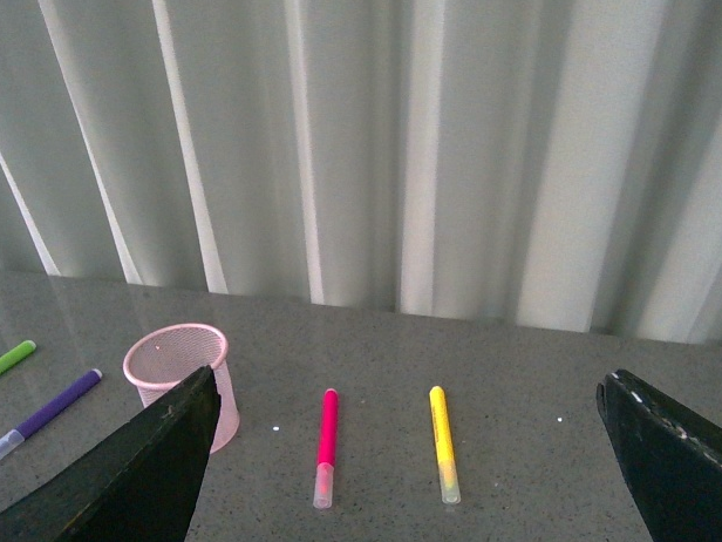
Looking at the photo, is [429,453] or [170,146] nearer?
[429,453]

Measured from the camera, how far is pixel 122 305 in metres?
0.68

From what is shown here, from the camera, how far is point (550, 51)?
0.49 metres

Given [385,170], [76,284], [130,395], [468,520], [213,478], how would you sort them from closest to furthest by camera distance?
1. [468,520]
2. [213,478]
3. [130,395]
4. [385,170]
5. [76,284]

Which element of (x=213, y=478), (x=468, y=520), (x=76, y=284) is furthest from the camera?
(x=76, y=284)

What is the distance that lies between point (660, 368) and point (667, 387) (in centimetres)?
3.3

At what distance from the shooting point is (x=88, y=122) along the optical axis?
1.980ft

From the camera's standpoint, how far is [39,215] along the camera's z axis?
2.332 ft

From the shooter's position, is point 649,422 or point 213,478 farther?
point 213,478

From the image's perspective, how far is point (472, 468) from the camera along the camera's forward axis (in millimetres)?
427

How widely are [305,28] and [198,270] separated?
0.40 meters

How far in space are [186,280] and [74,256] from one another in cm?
18.9

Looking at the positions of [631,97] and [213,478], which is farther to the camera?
[631,97]

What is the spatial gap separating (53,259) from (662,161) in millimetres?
882

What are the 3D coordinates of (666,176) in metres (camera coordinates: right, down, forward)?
(0.361, -0.111, 0.546)

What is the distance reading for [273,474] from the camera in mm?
427

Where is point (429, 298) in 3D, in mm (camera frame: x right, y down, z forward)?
(95, 39, 650)

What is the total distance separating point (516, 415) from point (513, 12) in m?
0.42

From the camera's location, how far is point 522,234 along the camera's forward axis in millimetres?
596

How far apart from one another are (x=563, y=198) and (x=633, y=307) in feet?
0.68

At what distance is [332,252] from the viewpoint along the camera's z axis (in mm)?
647

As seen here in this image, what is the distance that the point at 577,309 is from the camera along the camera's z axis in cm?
61.1

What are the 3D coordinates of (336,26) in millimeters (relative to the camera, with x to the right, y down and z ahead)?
(-26, -264, 506)
